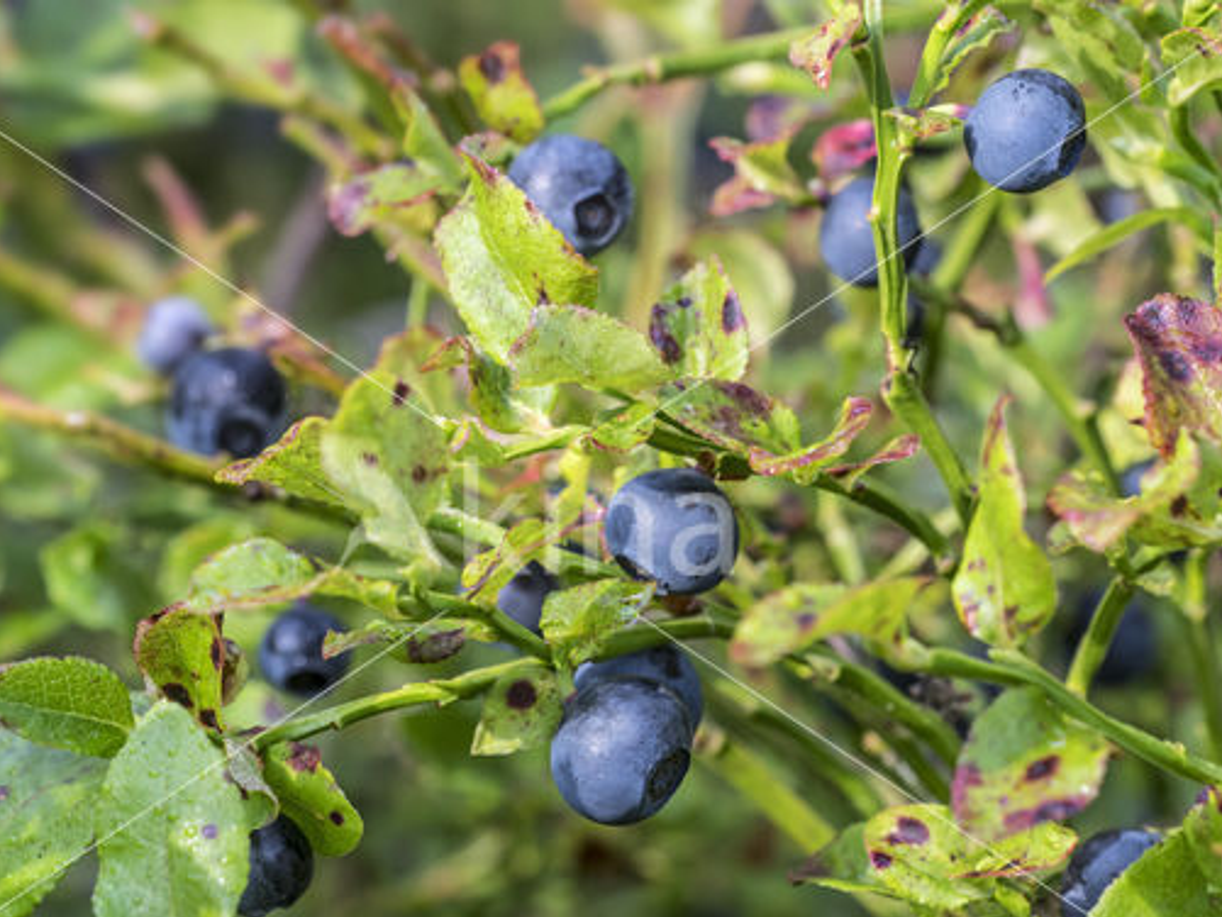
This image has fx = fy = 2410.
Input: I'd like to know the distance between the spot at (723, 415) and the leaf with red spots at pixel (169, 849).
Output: 0.038 m
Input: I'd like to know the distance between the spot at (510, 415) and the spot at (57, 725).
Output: 0.031 m
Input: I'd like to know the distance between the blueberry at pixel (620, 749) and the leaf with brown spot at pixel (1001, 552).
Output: 0.024 m
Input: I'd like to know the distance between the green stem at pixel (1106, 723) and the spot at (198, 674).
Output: 0.050 m
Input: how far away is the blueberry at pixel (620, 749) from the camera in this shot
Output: 0.134 m
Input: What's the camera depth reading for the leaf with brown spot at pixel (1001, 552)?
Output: 0.128 m
